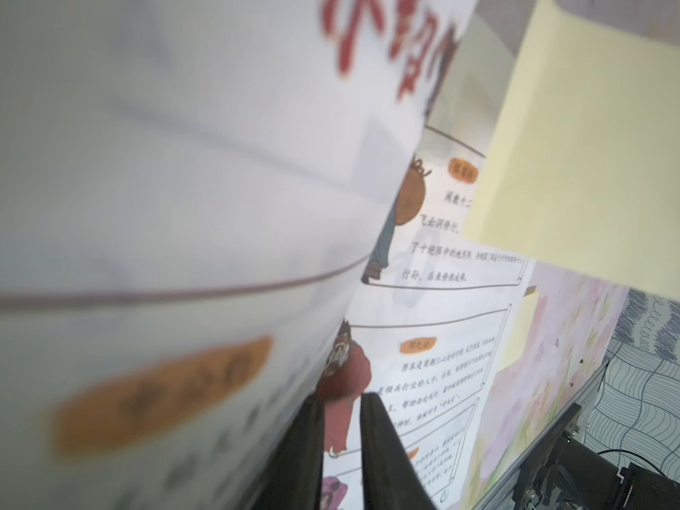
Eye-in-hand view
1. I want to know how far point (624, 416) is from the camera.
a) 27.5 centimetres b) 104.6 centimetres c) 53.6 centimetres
c
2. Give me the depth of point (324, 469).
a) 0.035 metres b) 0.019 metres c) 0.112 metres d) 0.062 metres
c
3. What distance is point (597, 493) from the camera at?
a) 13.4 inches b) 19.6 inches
a
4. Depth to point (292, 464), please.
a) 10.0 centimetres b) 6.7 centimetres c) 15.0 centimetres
b
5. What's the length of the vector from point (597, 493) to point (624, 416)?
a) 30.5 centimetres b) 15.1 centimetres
a
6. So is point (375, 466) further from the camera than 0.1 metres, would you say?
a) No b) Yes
a
